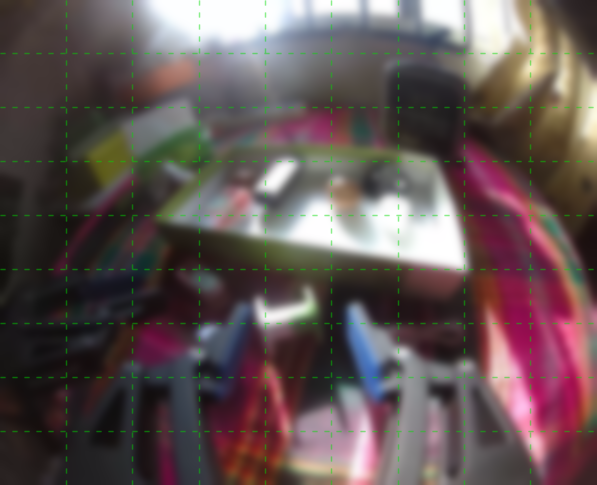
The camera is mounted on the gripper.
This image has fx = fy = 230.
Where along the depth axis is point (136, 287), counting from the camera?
Roughly 147 millimeters.
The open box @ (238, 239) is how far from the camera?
Roughly 147 millimeters.
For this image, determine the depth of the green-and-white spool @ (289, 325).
Roughly 111 millimeters.
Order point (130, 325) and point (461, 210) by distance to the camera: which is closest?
Point (130, 325).
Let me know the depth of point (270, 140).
Roughly 345 millimeters.
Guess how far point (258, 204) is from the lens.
Roughly 222 millimeters.
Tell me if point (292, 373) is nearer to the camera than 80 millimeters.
No.
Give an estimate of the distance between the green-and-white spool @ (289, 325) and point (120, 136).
Roughly 584 millimeters.
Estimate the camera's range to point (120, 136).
Roughly 383 millimeters.
